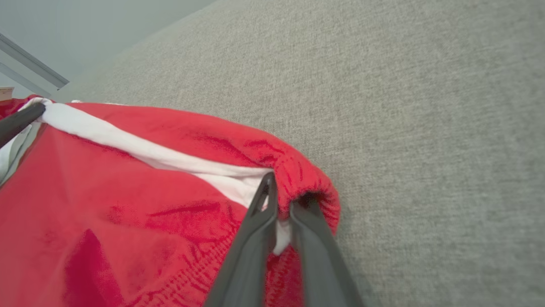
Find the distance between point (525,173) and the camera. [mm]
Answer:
82 mm.
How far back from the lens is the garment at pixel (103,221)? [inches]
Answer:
5.4 in.
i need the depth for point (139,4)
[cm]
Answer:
67.4 cm.
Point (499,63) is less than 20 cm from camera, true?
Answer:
Yep.
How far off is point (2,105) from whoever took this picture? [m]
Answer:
0.421 m.
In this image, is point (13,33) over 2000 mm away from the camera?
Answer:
Nope.
